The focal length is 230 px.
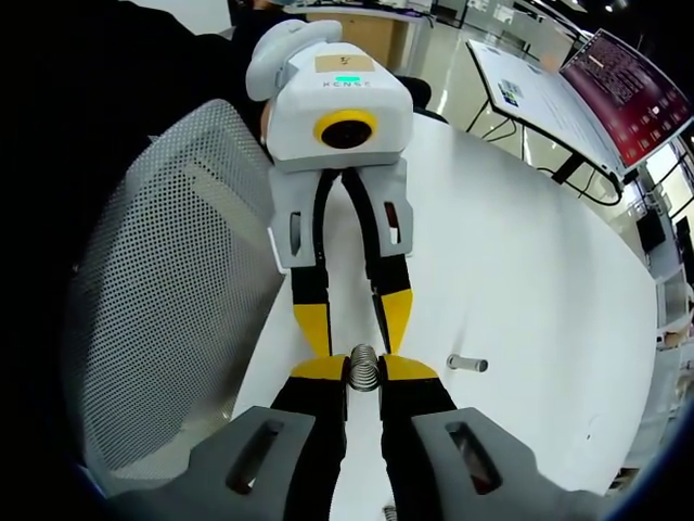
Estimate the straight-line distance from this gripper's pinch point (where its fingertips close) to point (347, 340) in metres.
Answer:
0.09

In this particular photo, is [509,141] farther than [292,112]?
Yes

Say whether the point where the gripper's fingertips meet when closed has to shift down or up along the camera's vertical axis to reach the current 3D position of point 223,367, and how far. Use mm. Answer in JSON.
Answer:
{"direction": "down", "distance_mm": 61}

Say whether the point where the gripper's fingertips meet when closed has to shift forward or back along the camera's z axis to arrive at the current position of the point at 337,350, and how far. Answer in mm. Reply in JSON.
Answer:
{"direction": "forward", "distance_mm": 83}

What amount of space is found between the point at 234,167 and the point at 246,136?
0.03 m

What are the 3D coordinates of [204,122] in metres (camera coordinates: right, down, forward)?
(-0.112, -0.100, 0.120)

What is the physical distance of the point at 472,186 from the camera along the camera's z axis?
292 mm

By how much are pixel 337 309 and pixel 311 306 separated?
0.304ft

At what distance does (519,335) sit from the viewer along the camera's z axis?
215 mm

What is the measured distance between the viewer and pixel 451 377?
0.654 ft

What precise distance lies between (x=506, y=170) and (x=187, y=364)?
0.52m

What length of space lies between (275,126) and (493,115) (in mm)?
2199

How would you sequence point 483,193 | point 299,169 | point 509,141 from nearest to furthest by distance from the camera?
point 299,169 → point 483,193 → point 509,141

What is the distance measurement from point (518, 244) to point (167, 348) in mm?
423

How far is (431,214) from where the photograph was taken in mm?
268

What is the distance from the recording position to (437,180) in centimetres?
29.0

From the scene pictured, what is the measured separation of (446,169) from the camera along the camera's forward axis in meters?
0.30

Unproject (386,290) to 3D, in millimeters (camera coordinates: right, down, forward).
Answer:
(19, 20, 138)

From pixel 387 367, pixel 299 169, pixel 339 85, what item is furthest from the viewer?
pixel 299 169

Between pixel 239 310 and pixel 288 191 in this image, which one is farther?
pixel 239 310

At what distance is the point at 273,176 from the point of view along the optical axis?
125mm

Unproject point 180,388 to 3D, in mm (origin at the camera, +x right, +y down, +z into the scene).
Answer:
(-176, 131, 152)

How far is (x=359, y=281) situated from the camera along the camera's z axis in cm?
23.4

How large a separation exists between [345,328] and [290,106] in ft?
0.63

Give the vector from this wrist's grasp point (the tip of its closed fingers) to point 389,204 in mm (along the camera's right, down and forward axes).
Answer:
(17, -95, 14)

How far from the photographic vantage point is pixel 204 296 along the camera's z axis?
17.6cm

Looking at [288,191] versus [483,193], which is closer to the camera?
[288,191]
